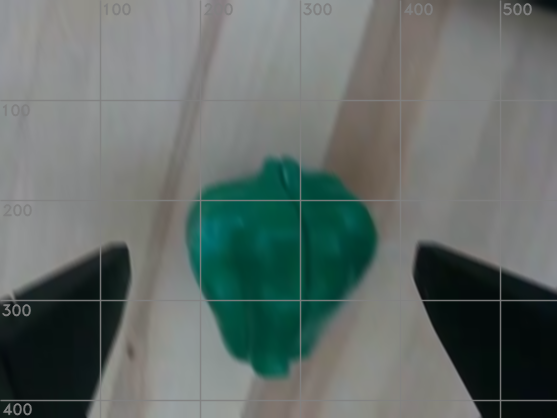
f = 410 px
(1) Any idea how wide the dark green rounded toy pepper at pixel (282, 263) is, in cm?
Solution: 5.2 centimetres
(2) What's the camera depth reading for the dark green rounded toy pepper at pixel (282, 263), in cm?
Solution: 11.1 centimetres
